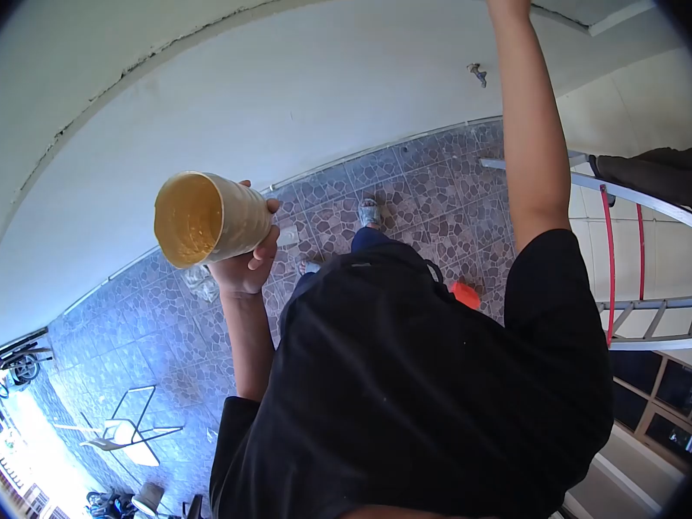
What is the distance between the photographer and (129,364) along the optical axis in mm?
1395

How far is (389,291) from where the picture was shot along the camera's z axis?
1.042 ft

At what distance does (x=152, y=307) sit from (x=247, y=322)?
152.3 centimetres

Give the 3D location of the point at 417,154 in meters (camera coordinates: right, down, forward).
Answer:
(0.416, -0.603, 1.411)

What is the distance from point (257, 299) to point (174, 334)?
1.492 meters

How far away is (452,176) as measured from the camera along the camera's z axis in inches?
56.65

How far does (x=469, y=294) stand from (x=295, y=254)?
3.484 feet

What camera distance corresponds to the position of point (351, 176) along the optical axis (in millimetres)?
1389

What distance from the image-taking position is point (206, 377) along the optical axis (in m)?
1.444

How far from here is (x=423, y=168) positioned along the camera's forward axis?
1.414 meters

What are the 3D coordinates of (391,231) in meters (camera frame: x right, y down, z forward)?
(0.249, -0.152, 1.443)

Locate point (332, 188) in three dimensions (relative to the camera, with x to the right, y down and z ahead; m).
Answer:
(-0.071, -0.381, 1.390)

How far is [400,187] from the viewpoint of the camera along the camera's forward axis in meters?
1.417

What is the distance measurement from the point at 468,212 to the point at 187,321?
1.834 metres

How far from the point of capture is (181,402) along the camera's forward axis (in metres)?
1.446

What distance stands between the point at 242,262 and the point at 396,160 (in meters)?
1.285

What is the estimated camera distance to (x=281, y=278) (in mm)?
1435
